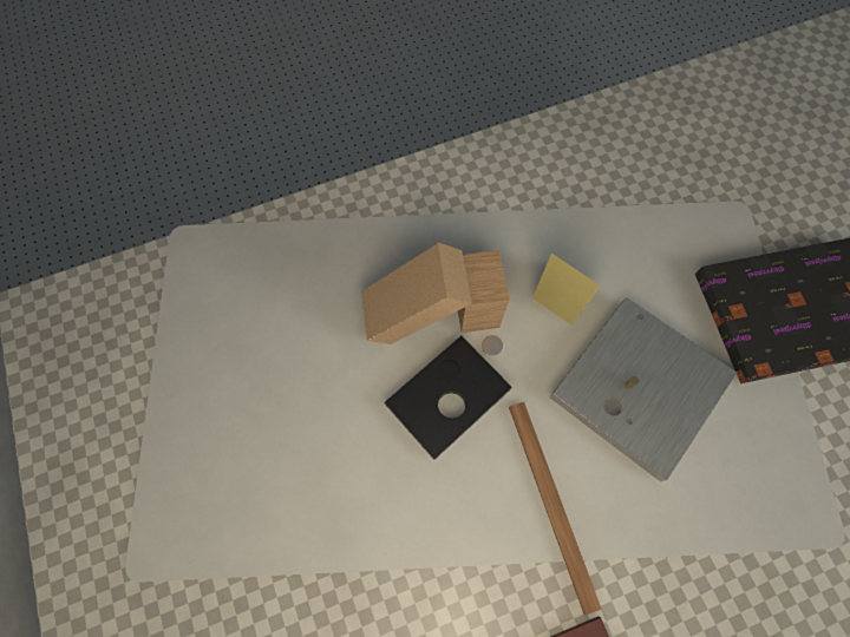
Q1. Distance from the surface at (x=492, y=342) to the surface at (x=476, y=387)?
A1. 58mm.

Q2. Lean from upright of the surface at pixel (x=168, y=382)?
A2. 90°.

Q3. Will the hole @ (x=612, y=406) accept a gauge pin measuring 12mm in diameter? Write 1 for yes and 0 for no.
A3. 1

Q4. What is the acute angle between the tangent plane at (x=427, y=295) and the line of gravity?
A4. 44°.

